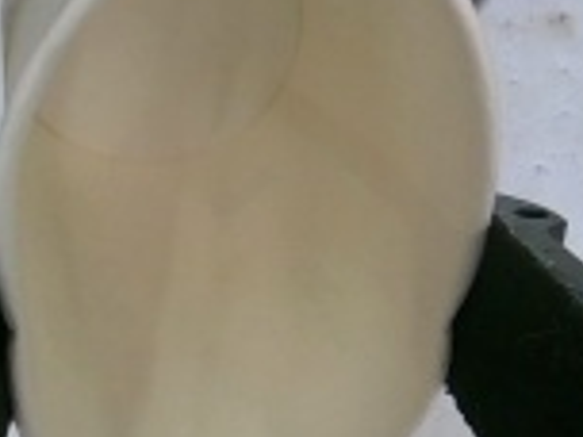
depth of the spot at pixel (324, 258): 13.3 cm
the spot at pixel (304, 132) camera distance: 14.6 cm
estimated 3D distance, the spot at pixel (120, 412) to the spot at pixel (304, 132): 6.1 cm
3D dist the spot at pixel (182, 304) to the spot at pixel (324, 258): 2.4 cm
sensor-to-spot at pixel (255, 70) distance: 15.4 cm
excess range of the spot at pixel (182, 304) relative to the spot at pixel (120, 412): 2.5 cm
